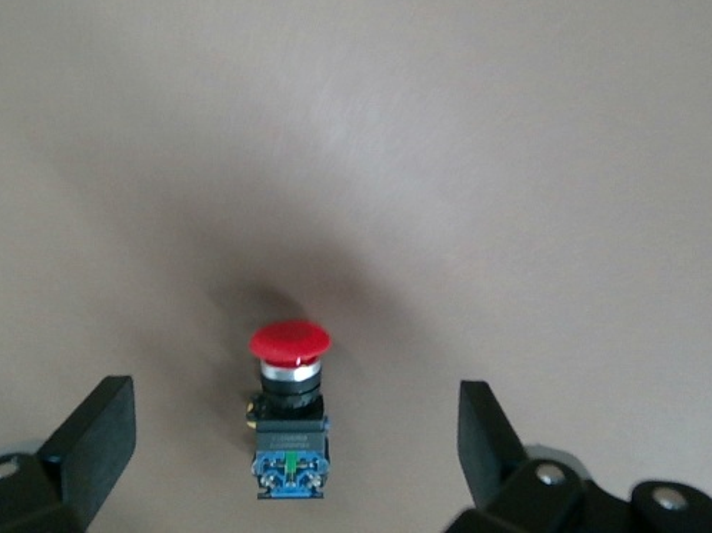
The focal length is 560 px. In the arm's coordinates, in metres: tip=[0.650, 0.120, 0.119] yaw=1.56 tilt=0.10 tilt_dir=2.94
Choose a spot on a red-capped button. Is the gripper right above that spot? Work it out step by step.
Red-capped button: at (288, 343)
Going straight down, the gripper lands at: (310, 305)
Error right in the picture ≈ -0.010 m
Error up in the picture ≈ -0.012 m
Picture right, in the arm's axes = (cos(yaw), sin(yaw)) = (cos(1.56), sin(1.56)) = (0.011, 1.000)
Picture up, in the arm's axes = (-sin(yaw), cos(yaw)) = (-1.000, 0.011)
Move = error right · picture right + error up · picture up = -0.010 · (0.011, 1.000) + (-0.012) · (-1.000, 0.011) = (0.012, -0.010) m
Target = tip + move = (0.650, 0.120) + (0.012, -0.010) = (0.662, 0.110) m
Length of the move = √(0.012² + (-0.010)²) = 0.016 m
Lined up (within 0.02 m)? 0.016 < 0.02, so yes
